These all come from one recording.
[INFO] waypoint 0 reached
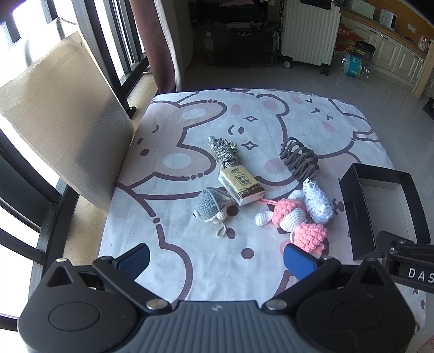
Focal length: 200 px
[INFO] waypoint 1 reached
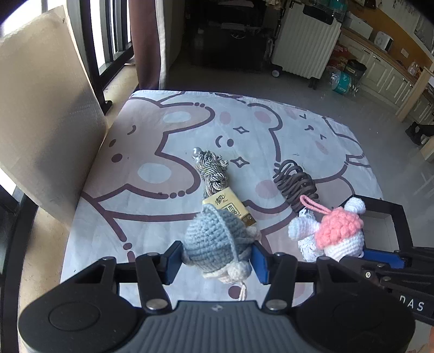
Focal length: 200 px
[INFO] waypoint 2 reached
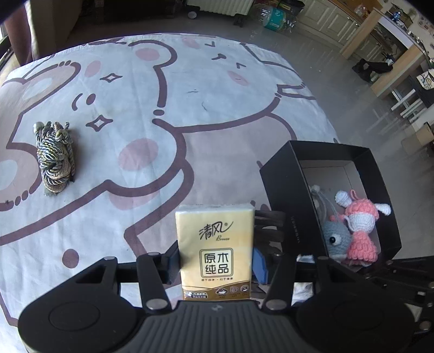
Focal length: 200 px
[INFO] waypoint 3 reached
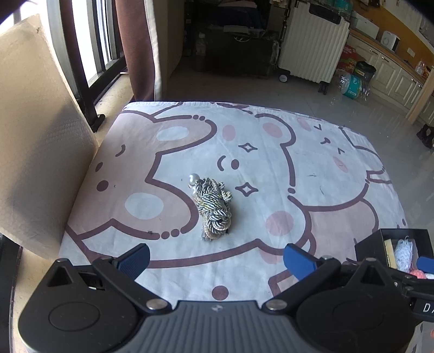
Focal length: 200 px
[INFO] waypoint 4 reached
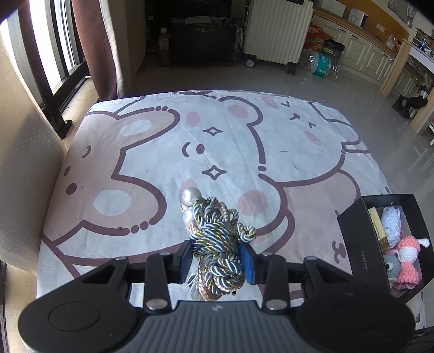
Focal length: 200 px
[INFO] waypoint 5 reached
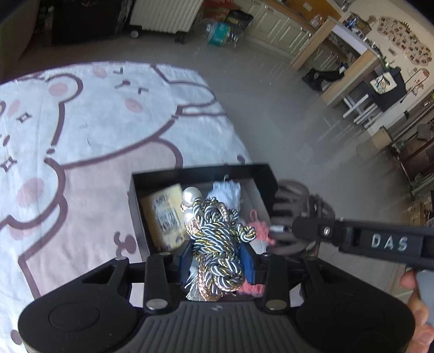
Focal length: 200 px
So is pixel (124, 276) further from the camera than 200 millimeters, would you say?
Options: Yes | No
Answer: No
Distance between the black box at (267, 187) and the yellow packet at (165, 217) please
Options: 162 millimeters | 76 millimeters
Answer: 162 millimeters
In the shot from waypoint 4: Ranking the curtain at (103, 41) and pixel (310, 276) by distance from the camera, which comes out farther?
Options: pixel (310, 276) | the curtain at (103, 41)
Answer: the curtain at (103, 41)
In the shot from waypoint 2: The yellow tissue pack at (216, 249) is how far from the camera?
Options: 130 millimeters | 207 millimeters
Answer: 130 millimeters
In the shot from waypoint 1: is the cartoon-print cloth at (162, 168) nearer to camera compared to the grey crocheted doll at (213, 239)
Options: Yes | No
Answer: No
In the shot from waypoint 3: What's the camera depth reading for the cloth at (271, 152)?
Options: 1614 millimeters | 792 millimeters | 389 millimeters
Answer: 389 millimeters
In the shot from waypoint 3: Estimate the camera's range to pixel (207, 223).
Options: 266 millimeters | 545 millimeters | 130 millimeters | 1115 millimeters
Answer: 266 millimeters
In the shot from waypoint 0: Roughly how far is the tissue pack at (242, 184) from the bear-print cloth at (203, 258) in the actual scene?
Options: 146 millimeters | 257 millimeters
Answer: 146 millimeters
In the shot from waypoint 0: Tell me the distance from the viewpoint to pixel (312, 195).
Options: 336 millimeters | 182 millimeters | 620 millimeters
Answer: 336 millimeters
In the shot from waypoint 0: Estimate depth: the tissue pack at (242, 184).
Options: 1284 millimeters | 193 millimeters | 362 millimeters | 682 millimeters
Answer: 362 millimeters
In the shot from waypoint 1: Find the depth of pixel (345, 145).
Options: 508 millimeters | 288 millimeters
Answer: 508 millimeters
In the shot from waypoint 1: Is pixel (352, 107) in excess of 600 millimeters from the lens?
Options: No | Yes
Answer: Yes
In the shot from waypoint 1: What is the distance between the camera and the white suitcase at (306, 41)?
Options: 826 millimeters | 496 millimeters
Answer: 826 millimeters
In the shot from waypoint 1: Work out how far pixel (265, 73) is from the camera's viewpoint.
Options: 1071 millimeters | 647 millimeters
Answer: 1071 millimeters
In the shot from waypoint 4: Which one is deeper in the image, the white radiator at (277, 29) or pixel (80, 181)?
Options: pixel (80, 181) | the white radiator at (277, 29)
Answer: the white radiator at (277, 29)
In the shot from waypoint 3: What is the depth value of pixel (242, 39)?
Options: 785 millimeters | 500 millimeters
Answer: 785 millimeters
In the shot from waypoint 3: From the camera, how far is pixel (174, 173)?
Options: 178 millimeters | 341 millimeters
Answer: 341 millimeters
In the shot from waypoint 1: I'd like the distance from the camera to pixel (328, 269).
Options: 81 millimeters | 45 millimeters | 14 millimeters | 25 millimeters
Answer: 81 millimeters
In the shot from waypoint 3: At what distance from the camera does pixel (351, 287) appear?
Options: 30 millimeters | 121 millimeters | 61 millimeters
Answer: 61 millimeters
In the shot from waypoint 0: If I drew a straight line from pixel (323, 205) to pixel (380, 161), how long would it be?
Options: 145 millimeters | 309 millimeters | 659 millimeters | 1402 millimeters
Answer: 309 millimeters
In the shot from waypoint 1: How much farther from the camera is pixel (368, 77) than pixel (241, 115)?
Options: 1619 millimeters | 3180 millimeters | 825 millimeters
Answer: 825 millimeters
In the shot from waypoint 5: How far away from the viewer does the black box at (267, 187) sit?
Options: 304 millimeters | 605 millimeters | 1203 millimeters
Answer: 304 millimeters
